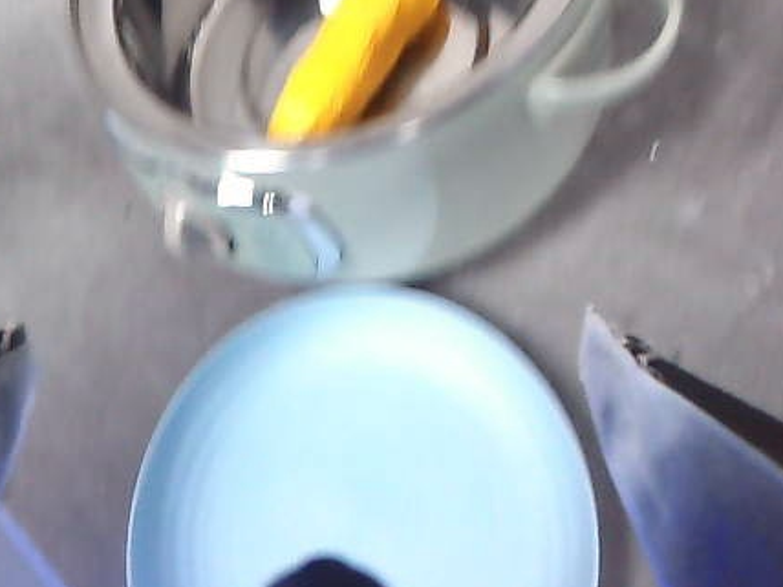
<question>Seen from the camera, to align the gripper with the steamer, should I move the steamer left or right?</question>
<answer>left</answer>
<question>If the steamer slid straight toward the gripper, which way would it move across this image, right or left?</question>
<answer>left</answer>
